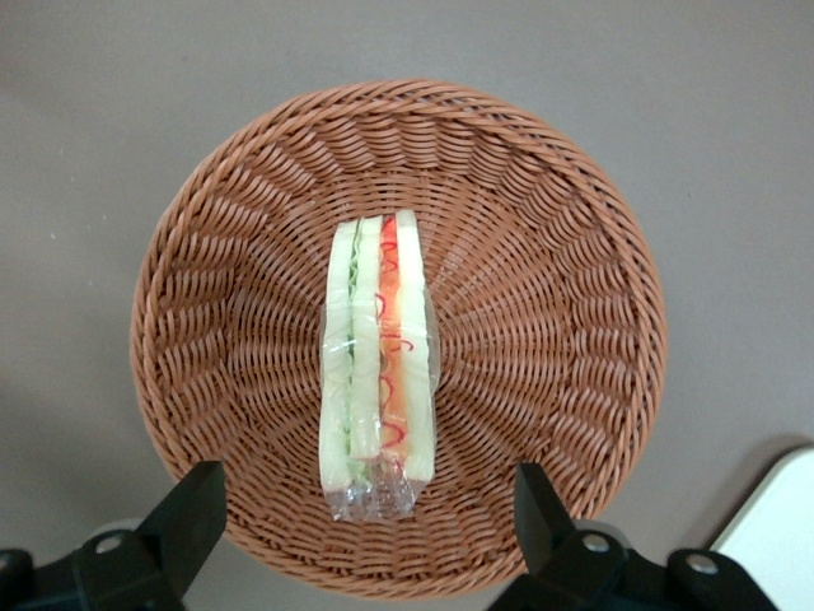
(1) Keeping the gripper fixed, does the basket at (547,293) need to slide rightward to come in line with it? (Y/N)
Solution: N
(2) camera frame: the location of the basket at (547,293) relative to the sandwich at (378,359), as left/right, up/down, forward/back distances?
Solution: right: 9.8 cm, up: 3.2 cm, forward: 8.9 cm
